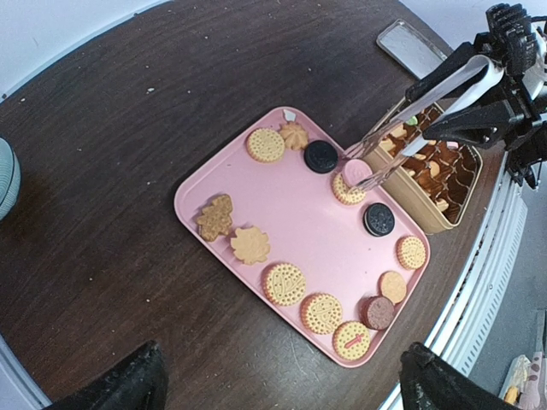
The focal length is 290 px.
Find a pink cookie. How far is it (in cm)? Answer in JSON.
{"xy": [355, 170], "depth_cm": 37.6}
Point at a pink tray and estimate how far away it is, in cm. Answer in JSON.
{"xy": [318, 234], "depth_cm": 35.0}
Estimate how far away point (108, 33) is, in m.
0.355
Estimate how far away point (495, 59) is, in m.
0.173
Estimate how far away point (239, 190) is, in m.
0.338
